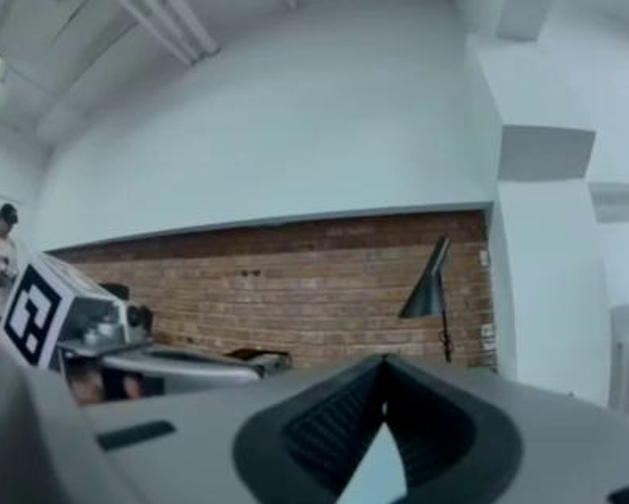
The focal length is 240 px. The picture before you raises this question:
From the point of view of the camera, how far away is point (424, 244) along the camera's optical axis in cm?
90.0

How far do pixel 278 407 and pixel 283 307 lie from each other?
3.450ft

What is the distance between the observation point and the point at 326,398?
7.3 cm

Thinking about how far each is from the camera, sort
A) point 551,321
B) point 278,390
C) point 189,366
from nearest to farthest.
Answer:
point 278,390
point 189,366
point 551,321

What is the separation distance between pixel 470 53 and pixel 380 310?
116.1 cm

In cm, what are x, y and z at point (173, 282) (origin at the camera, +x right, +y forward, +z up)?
(-80.2, 135.7, -17.1)

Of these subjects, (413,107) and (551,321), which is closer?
(551,321)

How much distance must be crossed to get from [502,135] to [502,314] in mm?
640

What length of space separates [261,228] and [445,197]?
2.771 ft

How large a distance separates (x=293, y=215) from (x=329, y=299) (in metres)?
0.38

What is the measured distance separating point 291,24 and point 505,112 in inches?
58.90

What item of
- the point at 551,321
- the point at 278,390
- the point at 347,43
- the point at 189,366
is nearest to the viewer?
the point at 278,390

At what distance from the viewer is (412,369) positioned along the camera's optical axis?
92mm

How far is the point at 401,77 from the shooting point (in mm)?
911

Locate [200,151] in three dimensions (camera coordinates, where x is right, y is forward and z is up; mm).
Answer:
(-628, 1243, 514)

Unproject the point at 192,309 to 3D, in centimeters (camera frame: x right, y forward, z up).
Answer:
(-65.1, 127.7, -29.8)

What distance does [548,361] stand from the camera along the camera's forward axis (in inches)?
19.89

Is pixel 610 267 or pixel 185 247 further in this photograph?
pixel 185 247

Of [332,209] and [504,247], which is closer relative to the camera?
[504,247]

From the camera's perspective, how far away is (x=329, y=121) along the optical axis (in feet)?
3.26

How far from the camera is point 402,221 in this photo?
946 mm

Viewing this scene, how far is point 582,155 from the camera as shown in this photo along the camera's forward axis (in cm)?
46.5

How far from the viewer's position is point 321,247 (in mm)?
1061
